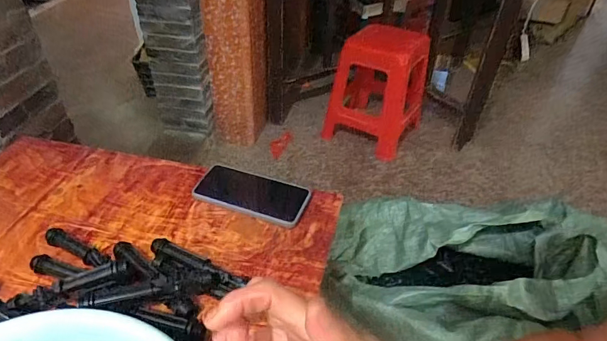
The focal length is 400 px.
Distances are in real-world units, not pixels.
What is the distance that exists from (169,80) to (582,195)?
1620 millimetres

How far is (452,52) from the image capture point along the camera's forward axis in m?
2.239

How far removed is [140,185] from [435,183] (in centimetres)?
128.5

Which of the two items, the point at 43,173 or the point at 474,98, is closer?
the point at 43,173

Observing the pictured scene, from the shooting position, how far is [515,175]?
1695mm

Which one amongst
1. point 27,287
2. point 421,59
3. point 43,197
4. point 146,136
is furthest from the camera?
point 421,59

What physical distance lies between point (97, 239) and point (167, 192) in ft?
0.405

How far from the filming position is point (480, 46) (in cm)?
230.5

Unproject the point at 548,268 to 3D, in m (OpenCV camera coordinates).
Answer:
(0.412, 0.170, 0.738)

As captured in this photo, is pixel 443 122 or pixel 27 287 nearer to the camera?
pixel 27 287

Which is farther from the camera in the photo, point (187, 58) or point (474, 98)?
point (474, 98)

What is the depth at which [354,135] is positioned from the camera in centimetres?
183.5

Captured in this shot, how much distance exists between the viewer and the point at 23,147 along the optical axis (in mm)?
669

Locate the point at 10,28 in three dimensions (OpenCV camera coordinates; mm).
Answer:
(-552, -267, 708)

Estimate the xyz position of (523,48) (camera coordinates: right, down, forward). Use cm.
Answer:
(119.8, -67.0, 246.0)

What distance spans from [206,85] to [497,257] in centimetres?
120.4

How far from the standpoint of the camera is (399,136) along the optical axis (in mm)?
1826

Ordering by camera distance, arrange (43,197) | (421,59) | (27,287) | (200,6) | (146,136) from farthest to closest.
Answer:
(421,59)
(146,136)
(200,6)
(43,197)
(27,287)

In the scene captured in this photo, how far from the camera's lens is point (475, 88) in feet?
6.073

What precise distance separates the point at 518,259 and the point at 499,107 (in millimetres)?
1397

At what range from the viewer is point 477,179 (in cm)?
167.6

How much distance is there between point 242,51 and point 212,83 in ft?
0.573

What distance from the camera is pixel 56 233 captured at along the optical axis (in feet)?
1.617
